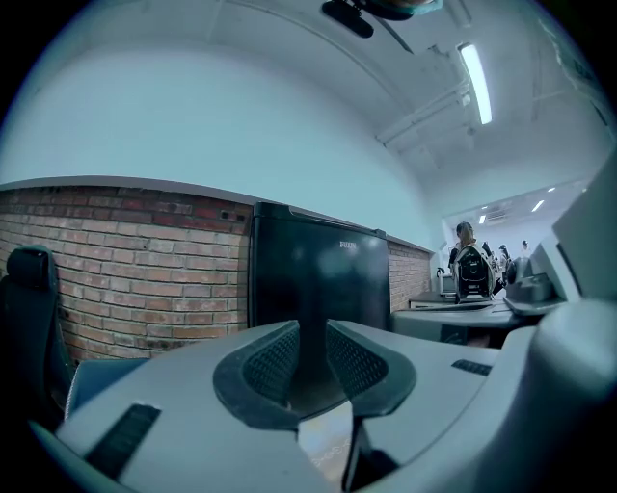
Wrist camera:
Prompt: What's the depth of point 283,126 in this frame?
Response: 74.6cm

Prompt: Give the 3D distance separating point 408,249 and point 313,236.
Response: 195.5cm

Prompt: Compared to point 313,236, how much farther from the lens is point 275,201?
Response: 35.3cm

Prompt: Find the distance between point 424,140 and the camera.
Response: 166.7cm

